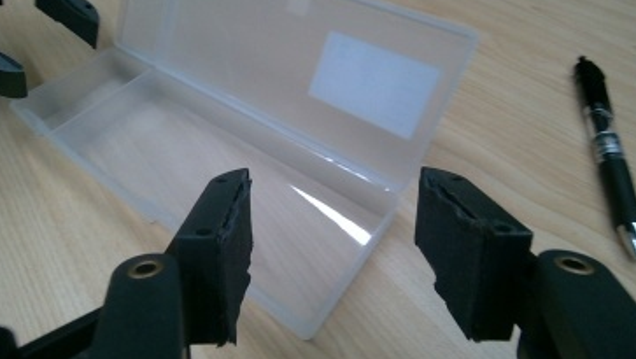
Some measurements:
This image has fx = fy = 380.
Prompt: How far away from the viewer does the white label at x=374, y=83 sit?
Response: The z-distance from the camera to the white label at x=374, y=83 is 172 mm.

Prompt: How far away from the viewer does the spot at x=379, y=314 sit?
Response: The z-distance from the camera to the spot at x=379, y=314 is 157 mm.

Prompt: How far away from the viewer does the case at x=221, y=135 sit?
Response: The z-distance from the camera to the case at x=221, y=135 is 218 mm.

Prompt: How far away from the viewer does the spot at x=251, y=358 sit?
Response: The z-distance from the camera to the spot at x=251, y=358 is 146 mm.

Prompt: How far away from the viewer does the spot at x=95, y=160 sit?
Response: The z-distance from the camera to the spot at x=95, y=160 is 207 mm.

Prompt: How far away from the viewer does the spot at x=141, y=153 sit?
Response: The z-distance from the camera to the spot at x=141, y=153 is 210 mm.

